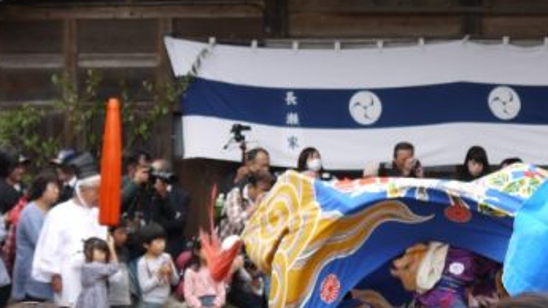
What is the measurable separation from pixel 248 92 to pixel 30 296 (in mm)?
2800

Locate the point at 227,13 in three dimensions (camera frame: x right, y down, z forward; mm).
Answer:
(-411, -1262, 12204)

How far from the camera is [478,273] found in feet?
23.2

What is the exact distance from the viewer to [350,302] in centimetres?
728

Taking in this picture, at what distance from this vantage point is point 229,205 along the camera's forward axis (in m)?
10.9

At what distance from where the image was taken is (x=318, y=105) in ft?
38.8

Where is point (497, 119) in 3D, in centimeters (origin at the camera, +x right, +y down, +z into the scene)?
(195, -30, 1167)

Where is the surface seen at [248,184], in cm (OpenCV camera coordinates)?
(-20, 25, 1091)

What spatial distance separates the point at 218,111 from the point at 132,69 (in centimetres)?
95

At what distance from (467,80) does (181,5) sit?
8.76 feet

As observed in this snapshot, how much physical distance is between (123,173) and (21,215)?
4.64 feet

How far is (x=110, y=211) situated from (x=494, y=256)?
386 cm

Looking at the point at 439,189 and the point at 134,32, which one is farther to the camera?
the point at 134,32

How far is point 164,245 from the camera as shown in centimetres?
1052

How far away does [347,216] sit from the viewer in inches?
264

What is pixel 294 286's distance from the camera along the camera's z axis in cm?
691

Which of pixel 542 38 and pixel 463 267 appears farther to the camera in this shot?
pixel 542 38

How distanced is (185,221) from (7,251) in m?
1.61

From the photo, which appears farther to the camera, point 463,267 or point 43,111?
point 43,111

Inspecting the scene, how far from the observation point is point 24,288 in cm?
1022

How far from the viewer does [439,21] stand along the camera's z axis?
12.0 metres
